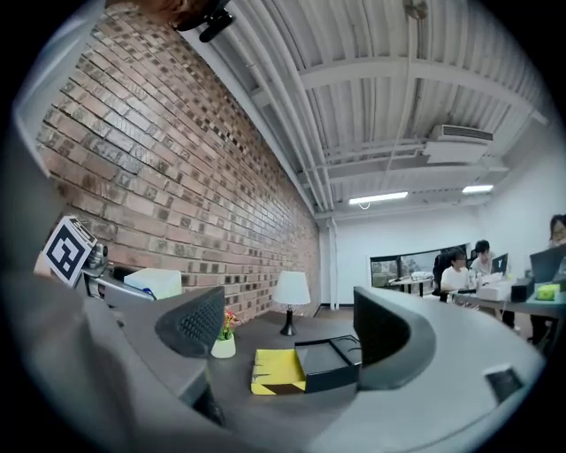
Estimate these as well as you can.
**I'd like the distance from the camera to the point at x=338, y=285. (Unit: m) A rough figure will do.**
Around 3.3 m.

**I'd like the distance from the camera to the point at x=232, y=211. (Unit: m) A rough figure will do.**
Around 0.8 m.

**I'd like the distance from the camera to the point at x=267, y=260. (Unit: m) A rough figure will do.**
Around 1.1 m.

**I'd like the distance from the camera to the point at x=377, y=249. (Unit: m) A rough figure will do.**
Around 3.2 m.

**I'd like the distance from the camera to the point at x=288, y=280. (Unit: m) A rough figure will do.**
Around 0.7 m.

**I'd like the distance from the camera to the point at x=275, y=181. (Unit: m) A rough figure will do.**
Around 1.4 m.

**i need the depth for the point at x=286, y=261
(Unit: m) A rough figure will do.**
Around 1.5 m.

